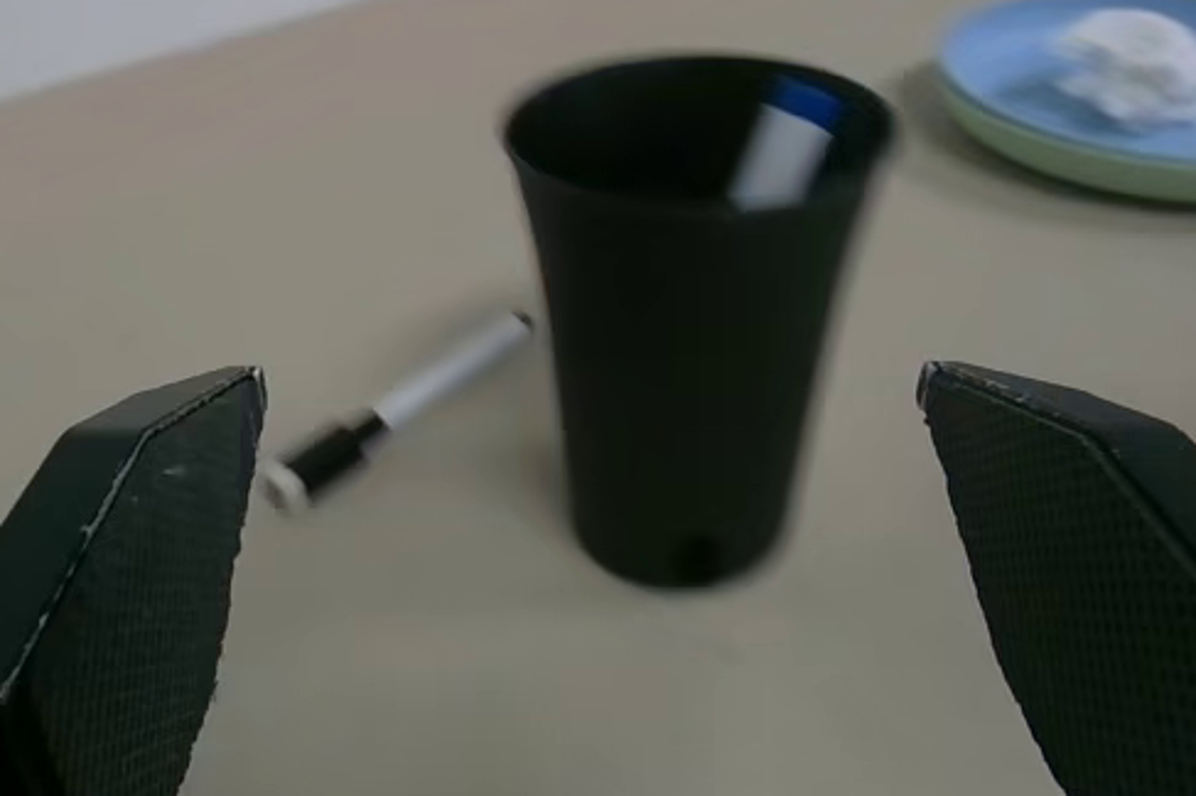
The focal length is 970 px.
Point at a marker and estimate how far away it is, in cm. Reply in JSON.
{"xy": [295, 477], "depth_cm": 26.1}
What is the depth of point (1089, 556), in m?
0.074
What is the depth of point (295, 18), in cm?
62.4
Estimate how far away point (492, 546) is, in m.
0.246
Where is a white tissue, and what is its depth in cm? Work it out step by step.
Location: (1145, 72)
Edge pixels: (1118, 122), (1175, 22)
Apparent size = sqrt((1175 - 1118)^2 + (122 - 22)^2) = 115 px
Actual size: about 4.9 cm
Distance = focal length * actual size / apparent size = 970 * 4.9 / 115 = 41.3 cm
